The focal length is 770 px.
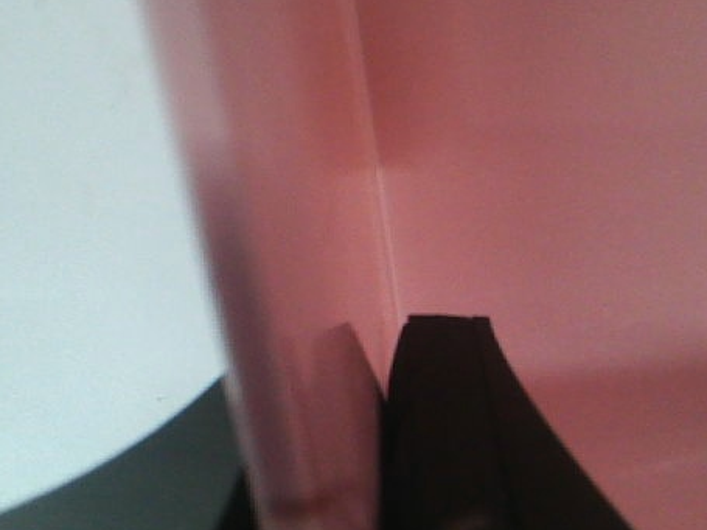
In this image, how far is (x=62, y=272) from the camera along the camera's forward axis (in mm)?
179

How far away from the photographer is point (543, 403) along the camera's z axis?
187 millimetres

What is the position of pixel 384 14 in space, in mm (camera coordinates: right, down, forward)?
(6, -49, 148)

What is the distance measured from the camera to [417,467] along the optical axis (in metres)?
0.079

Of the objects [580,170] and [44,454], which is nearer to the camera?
[580,170]

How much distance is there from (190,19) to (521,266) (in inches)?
3.51

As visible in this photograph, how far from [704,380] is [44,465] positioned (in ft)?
0.535

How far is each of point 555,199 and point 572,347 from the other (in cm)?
3.8

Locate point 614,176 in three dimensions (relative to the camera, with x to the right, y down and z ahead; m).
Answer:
(0.055, -0.019, 0.160)

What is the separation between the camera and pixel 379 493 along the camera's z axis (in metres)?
0.080

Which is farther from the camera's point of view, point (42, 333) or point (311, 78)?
point (42, 333)

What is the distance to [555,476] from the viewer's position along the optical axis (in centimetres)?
7.7

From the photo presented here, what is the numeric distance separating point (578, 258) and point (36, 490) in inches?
5.80

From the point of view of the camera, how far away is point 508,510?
7.2cm

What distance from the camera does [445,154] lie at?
0.526ft

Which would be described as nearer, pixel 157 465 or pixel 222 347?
pixel 157 465

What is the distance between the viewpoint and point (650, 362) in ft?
0.591

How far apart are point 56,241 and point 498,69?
10.5 centimetres

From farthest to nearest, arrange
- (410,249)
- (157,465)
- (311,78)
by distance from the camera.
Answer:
(410,249)
(311,78)
(157,465)

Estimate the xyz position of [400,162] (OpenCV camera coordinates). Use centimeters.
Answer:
(1.0, -2.2, 16.1)

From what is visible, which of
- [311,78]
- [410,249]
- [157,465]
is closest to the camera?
[157,465]

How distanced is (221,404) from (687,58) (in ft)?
0.377

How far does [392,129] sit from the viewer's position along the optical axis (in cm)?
15.8
